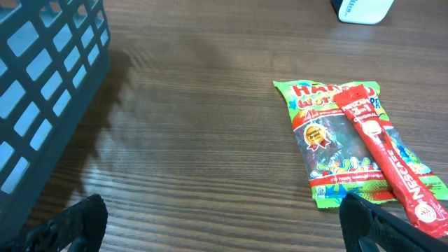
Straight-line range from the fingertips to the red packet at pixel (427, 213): 8.1 in.
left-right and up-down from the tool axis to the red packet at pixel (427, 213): Right 6.9 in, down 3.1 in.
